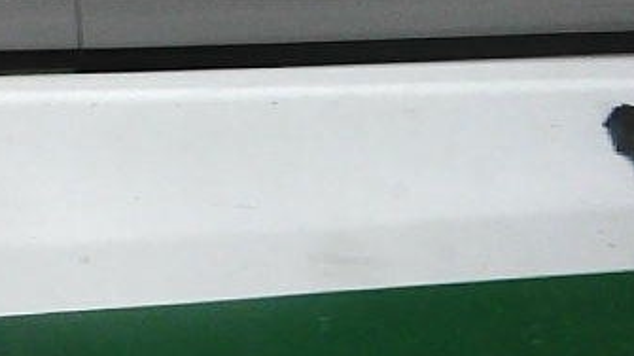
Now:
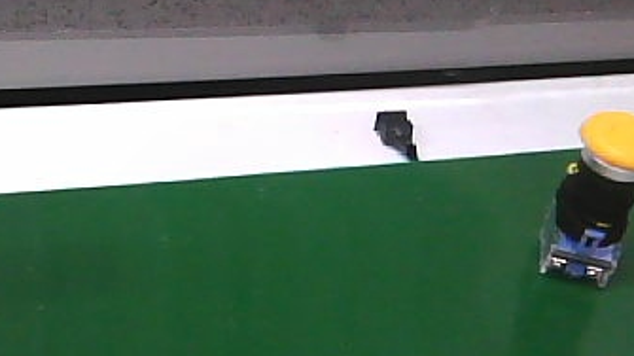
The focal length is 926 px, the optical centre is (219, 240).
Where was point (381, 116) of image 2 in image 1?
[617, 113]
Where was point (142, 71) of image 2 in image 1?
[318, 31]
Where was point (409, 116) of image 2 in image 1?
out of view
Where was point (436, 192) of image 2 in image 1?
out of view
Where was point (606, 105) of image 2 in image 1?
out of view
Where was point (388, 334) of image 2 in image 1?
out of view
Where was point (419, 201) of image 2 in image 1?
out of view
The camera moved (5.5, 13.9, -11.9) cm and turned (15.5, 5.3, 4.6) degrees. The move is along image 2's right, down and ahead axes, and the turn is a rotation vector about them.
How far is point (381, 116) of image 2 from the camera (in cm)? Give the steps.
Same point in image 1: (617, 113)
Lens distortion: small
Without the rotation = (617, 113) rotated by (-15.5, -5.3, -4.6) degrees = (516, 338)
Shift in y = 338 - 116 = 222 px
Pixels from centre = 338 - 240 = 98 px
Depth = (focal length * move down - pixels from centre * move ahead) / shift = (926 * 13.9 - 98 * (-11.9)) / 222 = (12871.4 - (-1166.2)) / 222 = 14037.6 / 222 = 63.2 cm
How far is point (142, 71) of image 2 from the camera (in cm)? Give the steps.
Same point in image 1: (318, 31)
Lens distortion: small
Without the rotation = (318, 31) rotated by (-15.5, -5.3, -4.6) degrees = (224, 282)
Shift in y = 282 - 71 = 211 px
Pixels from centre = 282 - 240 = 42 px
Depth = (focal length * move down - pixels from centre * move ahead) / shift = (926 * 13.9 - 42 * (-11.9)) / 211 = (12871.4 - (-499.8)) / 211 = 13371.2 / 211 = 63.4 cm
